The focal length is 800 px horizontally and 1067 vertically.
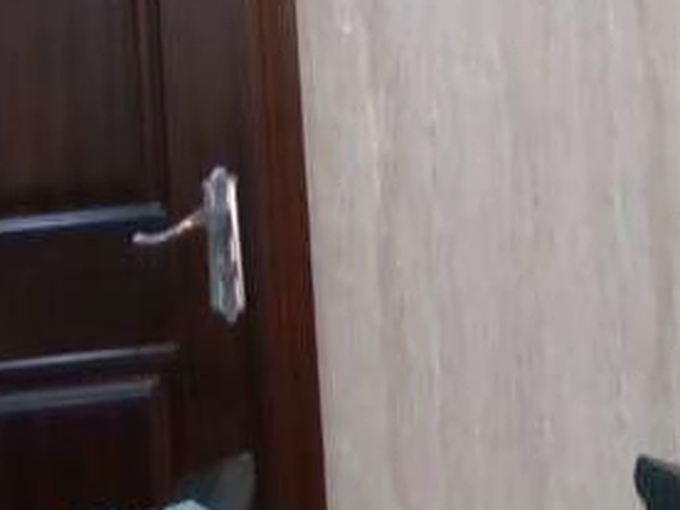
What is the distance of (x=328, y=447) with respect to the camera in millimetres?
952

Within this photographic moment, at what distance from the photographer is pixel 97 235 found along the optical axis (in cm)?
105.9

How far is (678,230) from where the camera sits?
926 mm

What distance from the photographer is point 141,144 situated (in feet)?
3.455

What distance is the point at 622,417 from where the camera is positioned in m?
0.930

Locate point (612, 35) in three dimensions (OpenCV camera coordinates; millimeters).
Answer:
(327, -197, 927)

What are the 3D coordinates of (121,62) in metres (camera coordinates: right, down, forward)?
(-0.277, -0.186, 1.050)

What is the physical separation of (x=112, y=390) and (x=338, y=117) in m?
0.404

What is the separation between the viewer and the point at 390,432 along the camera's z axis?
0.946m

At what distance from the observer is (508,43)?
0.933m

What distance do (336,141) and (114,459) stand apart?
1.412ft

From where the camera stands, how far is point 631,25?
92.6cm

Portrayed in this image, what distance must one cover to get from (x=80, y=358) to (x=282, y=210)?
330 millimetres

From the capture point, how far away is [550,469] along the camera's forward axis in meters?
0.935

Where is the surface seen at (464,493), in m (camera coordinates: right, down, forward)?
(0.150, 0.211, 0.942)

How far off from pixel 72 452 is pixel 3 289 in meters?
0.180

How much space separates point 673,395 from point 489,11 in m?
0.408

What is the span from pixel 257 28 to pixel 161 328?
0.325 meters
